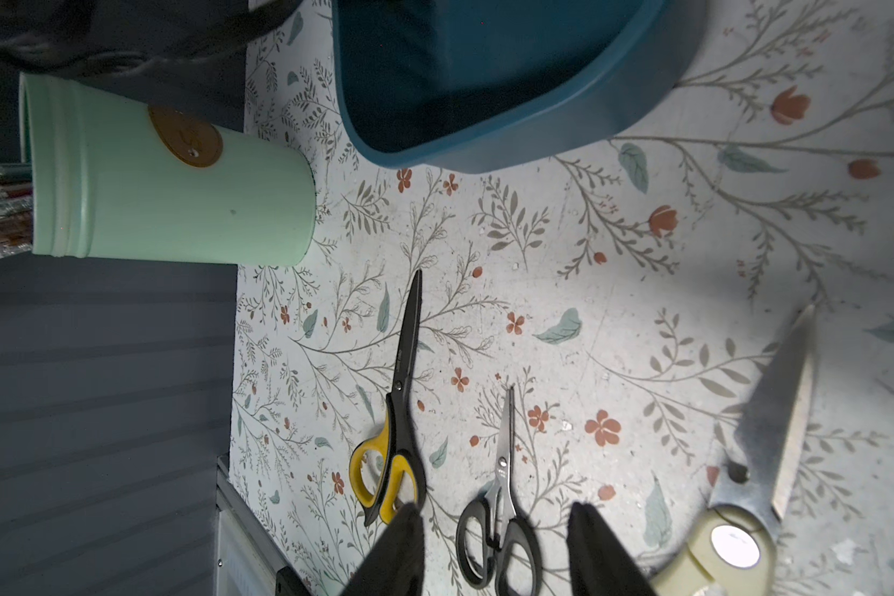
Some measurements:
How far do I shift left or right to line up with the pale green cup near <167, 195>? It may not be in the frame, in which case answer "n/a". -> Roughly 22.6cm left.
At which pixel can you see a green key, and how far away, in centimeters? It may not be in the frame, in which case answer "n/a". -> n/a
